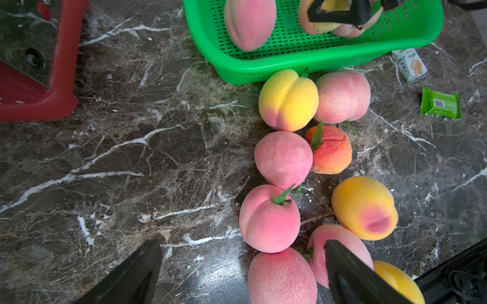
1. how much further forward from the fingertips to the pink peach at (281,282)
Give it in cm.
4.5 cm
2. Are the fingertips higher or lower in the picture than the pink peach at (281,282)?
higher
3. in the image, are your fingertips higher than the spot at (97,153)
no
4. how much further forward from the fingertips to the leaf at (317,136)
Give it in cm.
16.1 cm
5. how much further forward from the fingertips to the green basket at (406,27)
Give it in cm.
27.6 cm
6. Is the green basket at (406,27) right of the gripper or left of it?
right
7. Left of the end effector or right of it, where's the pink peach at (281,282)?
right
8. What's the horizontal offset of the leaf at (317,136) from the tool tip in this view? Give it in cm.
right 10.6 cm
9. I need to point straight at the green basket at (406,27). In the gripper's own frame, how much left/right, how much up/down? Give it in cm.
right 27.4 cm, then up 13.1 cm
